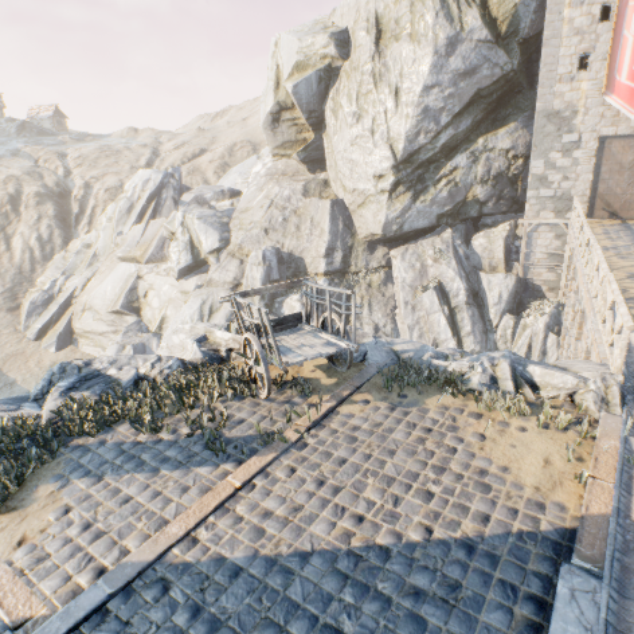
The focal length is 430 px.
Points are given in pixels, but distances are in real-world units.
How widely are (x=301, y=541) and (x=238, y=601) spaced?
0.86 metres

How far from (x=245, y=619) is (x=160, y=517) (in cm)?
184

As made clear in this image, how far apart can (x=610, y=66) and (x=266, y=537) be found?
2445 centimetres

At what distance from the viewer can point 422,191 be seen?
81.7 ft

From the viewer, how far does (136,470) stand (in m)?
6.22

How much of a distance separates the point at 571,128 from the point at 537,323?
32.3 feet

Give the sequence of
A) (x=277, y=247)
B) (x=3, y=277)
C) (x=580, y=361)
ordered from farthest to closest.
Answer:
(x=3, y=277) → (x=277, y=247) → (x=580, y=361)

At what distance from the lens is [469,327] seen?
2352 cm

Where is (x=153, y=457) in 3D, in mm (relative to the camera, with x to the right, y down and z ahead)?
(-2355, 2063, 6469)

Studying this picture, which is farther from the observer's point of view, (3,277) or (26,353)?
(3,277)

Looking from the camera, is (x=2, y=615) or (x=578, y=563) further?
(x=2, y=615)

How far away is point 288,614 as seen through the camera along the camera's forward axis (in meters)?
4.01

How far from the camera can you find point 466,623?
12.2 feet

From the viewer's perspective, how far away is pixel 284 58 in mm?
31012

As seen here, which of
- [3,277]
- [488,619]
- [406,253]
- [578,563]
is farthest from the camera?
[3,277]

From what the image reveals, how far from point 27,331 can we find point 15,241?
477 inches

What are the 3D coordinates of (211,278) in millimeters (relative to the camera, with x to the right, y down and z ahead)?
(-7001, -2569, 30055)

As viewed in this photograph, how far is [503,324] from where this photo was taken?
23.4m

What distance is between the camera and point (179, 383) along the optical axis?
26.6 feet

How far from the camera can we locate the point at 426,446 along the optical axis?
6.06 m

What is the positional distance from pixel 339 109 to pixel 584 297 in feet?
71.3

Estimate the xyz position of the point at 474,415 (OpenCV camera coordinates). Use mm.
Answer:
(2551, 1584, 6648)

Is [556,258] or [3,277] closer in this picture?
[556,258]
